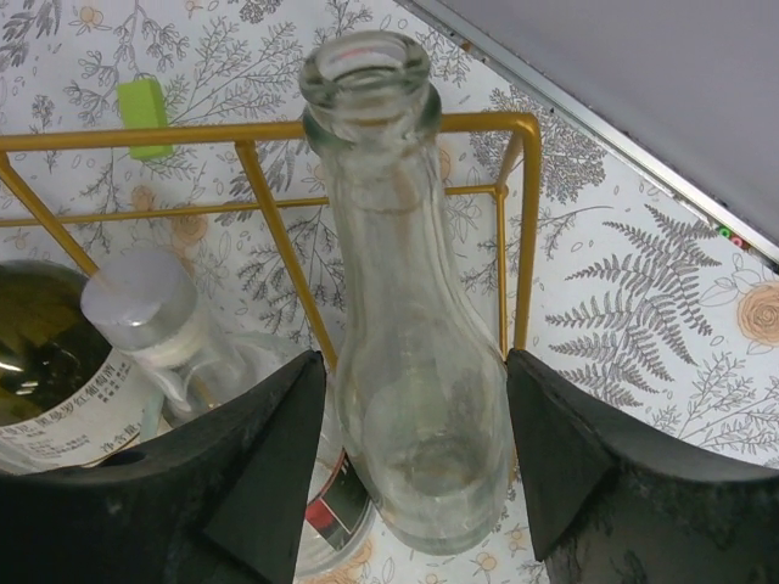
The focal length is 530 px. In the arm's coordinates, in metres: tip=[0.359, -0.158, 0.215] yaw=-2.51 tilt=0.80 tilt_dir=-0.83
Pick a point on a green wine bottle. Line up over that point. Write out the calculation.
Green wine bottle: pixel (20, 368)
Going straight down, the gripper lands at: (428, 341)
Offset right in the picture ≈ -0.163 m
Offset up in the picture ≈ -0.012 m
Picture right, in the arm's axes = (cos(yaw), sin(yaw)) = (cos(-2.51), sin(-2.51)) = (-0.807, -0.590)
Picture up, in the arm's axes = (-sin(yaw), cos(yaw)) = (0.590, -0.807)
Move = offset right * picture right + offset up * picture up = -0.163 * (-0.807, -0.590) + (-0.012) * (0.590, -0.807) = (0.124, 0.106) m
New position = tip + move = (0.359, -0.158) + (0.124, 0.106) = (0.483, -0.052) m
Distance to move = sqrt(0.124^2 + 0.106^2) = 0.163 m
Lined up to begin with (within 0.02 m)? 0.163 >= 0.02, so no
